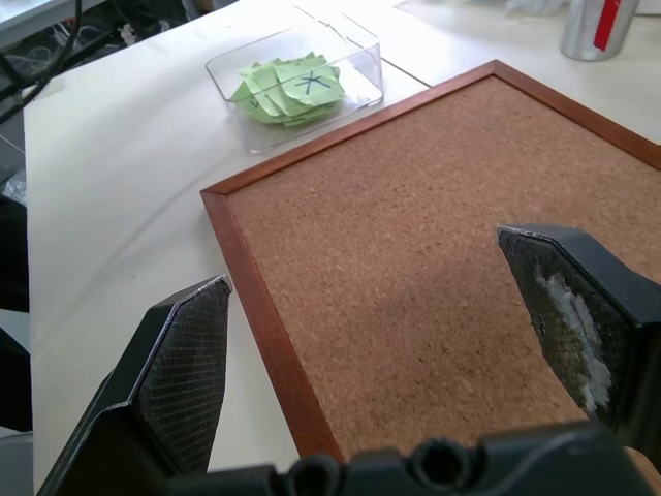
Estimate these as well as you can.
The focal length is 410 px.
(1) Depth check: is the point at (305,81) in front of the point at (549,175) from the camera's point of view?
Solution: Nope.
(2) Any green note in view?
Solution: Yep.
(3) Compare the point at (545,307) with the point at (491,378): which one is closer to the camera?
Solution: point at (545,307)
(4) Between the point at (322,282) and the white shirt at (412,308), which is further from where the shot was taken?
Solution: No white shirt in this image.
